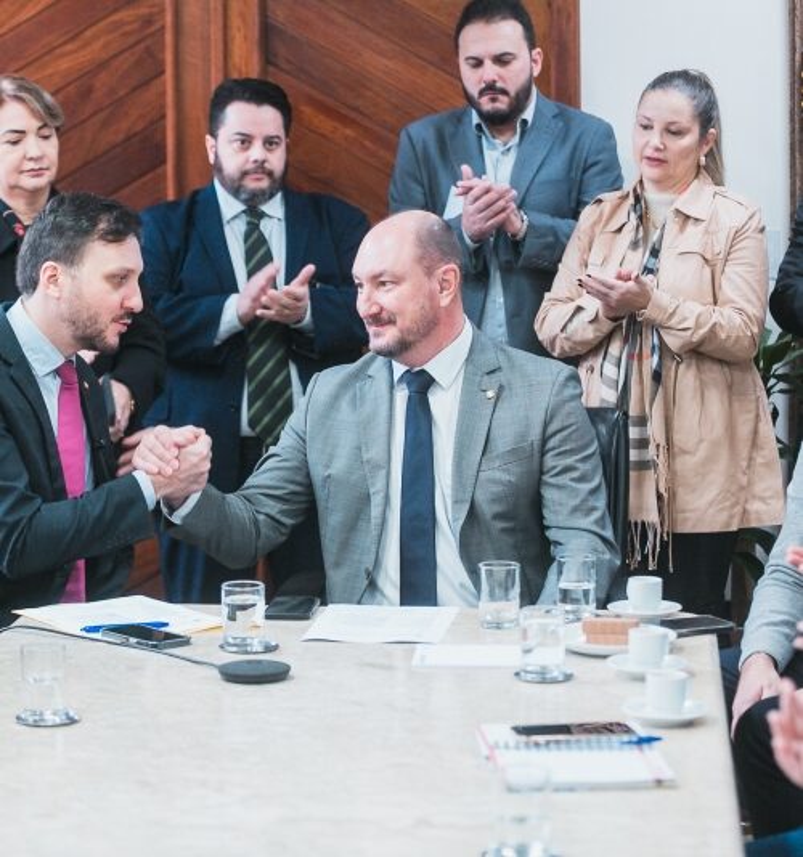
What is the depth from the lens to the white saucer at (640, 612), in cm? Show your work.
Edge pixels: (607, 610), (681, 610)
Real span parallel to the image plane ≈ 12.3 cm
Apparent span = 681 - 607 = 74 px
Focal length ≈ 1600 px
Distance = focal length · real span / apparent span = 1600 · 12.3 / 74 = 265.9 cm
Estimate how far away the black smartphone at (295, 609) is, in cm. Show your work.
Edge pixels: (266, 607), (317, 608)
Real span parallel to the image plane ≈ 8.9 cm
Apparent span = √((317 - 266)² + (608 - 607)²) = 51 px
Distance = focal length · real span / apparent span = 1600 · 8.9 / 51 = 279.2 cm
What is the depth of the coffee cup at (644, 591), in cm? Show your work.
Edge pixels: (644, 575), (644, 612)
Real span parallel to the image plane ≈ 6.2 cm
Apparent span = 612 - 575 = 37 px
Distance = focal length · real span / apparent span = 1600 · 6.2 / 37 = 268.1 cm
